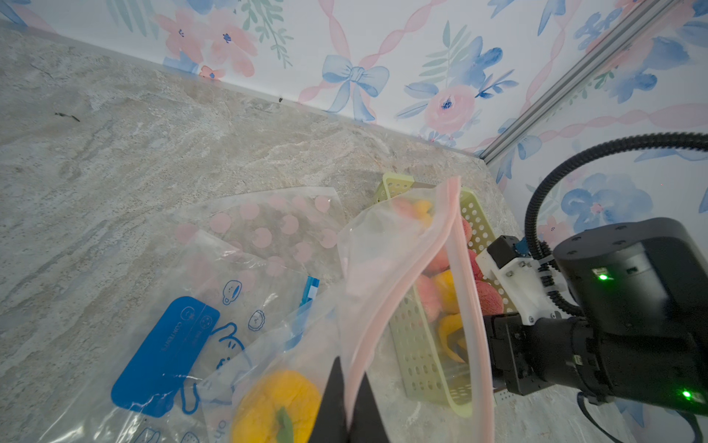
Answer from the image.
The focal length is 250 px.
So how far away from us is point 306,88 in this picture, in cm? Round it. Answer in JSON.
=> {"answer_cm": 51}
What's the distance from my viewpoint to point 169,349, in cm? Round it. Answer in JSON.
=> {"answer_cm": 23}
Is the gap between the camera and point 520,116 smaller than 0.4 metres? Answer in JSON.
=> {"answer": false}
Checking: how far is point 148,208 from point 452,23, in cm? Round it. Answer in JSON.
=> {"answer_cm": 58}
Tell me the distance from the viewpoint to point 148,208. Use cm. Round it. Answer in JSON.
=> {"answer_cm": 29}
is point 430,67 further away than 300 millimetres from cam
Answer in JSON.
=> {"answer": true}
